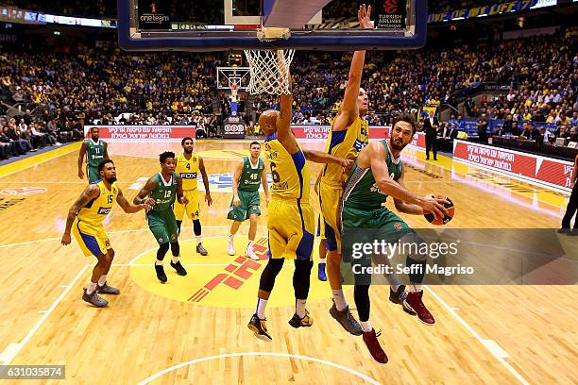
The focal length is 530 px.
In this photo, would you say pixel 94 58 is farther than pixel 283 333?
Yes

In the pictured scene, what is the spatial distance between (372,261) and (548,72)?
2629 cm

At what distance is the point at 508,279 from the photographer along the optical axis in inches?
329

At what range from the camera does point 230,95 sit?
103 ft

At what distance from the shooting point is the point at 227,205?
527 inches

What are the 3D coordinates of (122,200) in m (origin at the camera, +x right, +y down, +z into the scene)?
(-2.24, 0.11, 7.08)

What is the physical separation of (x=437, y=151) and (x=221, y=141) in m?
11.8

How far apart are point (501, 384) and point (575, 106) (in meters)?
20.2

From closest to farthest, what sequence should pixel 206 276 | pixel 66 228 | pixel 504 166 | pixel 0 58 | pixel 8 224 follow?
pixel 66 228 < pixel 206 276 < pixel 8 224 < pixel 504 166 < pixel 0 58

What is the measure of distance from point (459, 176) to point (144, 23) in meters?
15.3

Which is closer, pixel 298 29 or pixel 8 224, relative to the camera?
pixel 298 29

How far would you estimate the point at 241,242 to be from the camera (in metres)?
10.0

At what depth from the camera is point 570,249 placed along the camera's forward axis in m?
9.85

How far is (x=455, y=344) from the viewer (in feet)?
19.9

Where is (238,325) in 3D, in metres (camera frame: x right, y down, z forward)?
(-0.63, 1.65, 6.52)

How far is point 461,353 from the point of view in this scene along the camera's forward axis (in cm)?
587

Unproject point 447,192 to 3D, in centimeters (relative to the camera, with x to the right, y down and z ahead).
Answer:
(458, 1, 1521)

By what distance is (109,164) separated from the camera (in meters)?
7.01

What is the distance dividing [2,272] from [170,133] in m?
21.4

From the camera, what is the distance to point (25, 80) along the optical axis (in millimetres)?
31422

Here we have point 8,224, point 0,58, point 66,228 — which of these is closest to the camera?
point 66,228

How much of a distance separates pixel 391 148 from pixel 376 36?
3.21 feet

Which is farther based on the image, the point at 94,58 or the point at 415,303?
the point at 94,58
